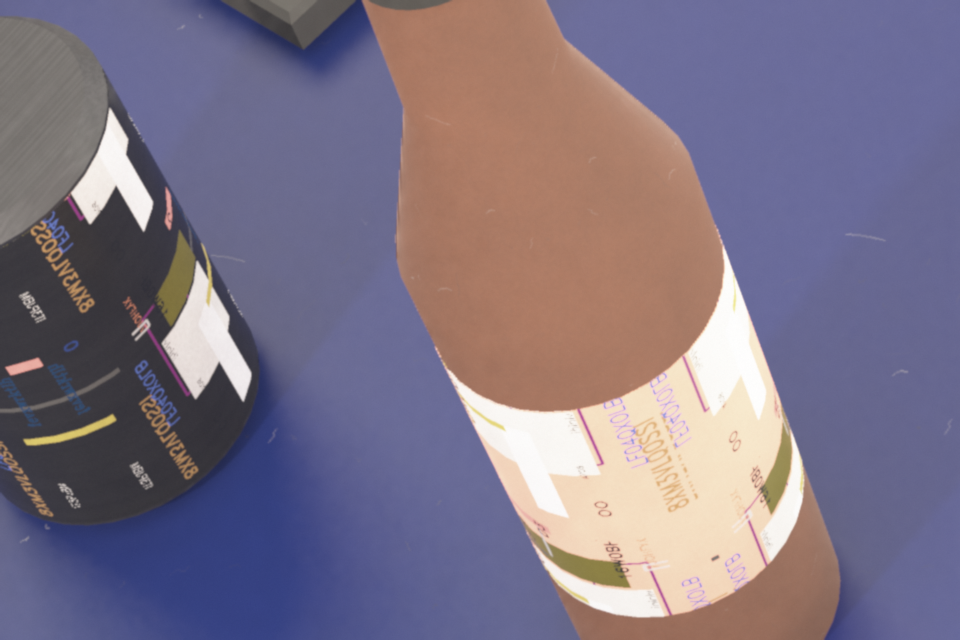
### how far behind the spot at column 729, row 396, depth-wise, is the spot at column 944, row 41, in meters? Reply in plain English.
My estimate is 0.165 m.

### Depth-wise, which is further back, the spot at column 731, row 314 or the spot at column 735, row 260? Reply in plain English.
The spot at column 735, row 260, it's more distant.

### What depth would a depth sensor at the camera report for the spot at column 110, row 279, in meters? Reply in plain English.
About 0.727 m.

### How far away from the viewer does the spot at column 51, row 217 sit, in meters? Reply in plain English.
0.706 m.

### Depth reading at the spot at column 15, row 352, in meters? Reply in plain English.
About 0.728 m.

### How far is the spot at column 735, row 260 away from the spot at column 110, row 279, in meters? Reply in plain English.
Roughly 0.154 m.

